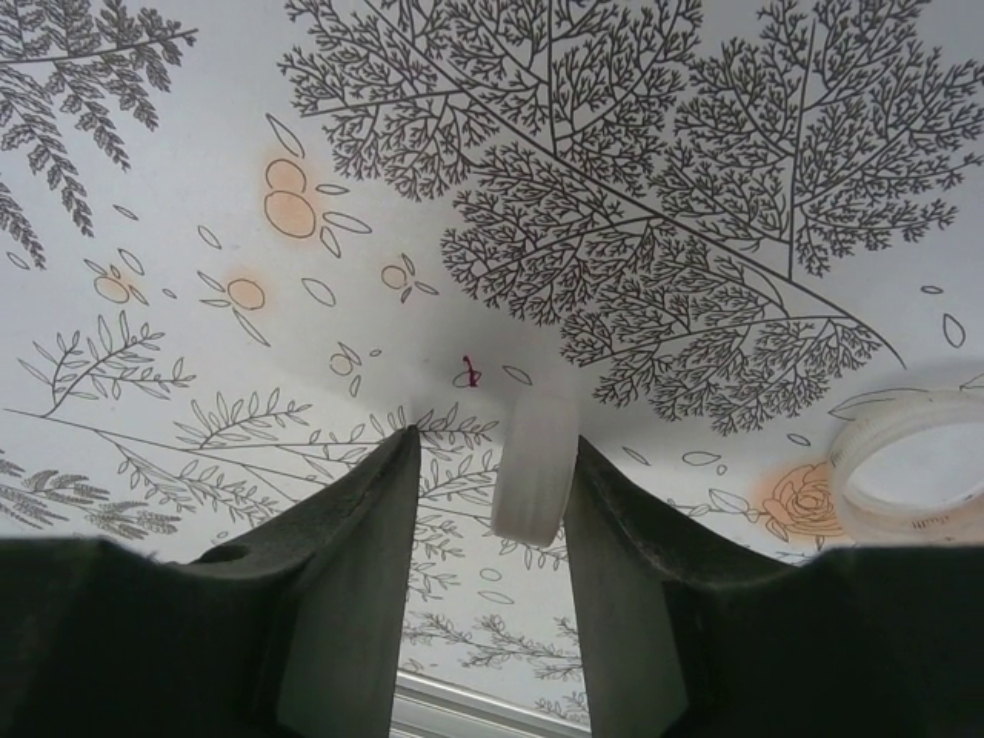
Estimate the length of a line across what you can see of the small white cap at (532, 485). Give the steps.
Actual size: about 3.5 cm
Edge pixels: (521, 541), (551, 392)
Size in the image = sqrt((551 - 521)^2 + (541 - 392)^2) = 152 px
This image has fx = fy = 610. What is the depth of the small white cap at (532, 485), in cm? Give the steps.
Distance from the camera = focal length * actual size / size in the image = 610 * 3.5 / 152 = 14.0 cm
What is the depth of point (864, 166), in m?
0.104
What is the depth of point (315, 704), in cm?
7.0
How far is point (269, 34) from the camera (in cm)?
10.5
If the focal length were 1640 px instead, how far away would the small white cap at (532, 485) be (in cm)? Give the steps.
Distance from the camera = focal length * actual size / size in the image = 1640 * 3.5 / 152 = 37.8 cm
